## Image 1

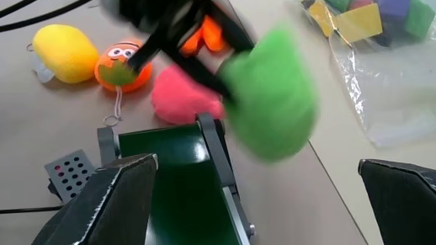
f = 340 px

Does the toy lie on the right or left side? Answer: Left
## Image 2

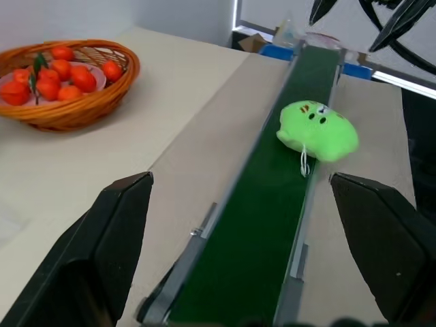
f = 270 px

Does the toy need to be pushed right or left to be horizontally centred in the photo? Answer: Left
